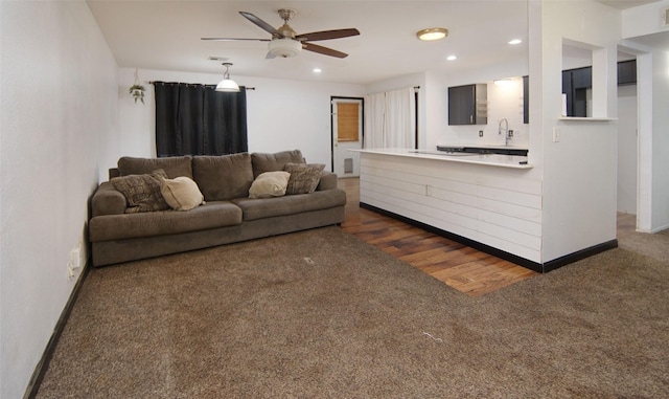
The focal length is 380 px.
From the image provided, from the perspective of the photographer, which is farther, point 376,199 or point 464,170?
point 376,199

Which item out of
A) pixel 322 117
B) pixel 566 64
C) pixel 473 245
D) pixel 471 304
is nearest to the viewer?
pixel 471 304

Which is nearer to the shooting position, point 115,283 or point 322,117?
point 115,283

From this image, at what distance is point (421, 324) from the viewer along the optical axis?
2311 mm

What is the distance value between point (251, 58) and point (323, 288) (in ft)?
13.9

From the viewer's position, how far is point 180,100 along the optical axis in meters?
6.97

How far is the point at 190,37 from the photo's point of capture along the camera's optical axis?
458 centimetres

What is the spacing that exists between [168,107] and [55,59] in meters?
4.77

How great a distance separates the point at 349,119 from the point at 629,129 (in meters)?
5.52

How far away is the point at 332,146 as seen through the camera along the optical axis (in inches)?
349

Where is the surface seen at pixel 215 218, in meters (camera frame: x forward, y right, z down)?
(3.81, -1.20, 0.19)

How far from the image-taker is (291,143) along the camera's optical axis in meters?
8.30

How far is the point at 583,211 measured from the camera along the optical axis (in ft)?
11.2

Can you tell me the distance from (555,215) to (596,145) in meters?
0.87

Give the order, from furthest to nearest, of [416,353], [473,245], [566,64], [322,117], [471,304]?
[322,117], [566,64], [473,245], [471,304], [416,353]

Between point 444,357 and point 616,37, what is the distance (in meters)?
3.60

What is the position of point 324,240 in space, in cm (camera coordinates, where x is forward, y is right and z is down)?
(415, -11, 45)

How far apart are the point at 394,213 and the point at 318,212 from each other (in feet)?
3.68

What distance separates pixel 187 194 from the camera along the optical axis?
3807 mm

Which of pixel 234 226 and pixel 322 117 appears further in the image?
pixel 322 117

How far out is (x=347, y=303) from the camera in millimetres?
2611

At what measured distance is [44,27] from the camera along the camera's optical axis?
84.3 inches

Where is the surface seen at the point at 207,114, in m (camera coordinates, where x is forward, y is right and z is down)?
(7.22, -2.45, -1.63)
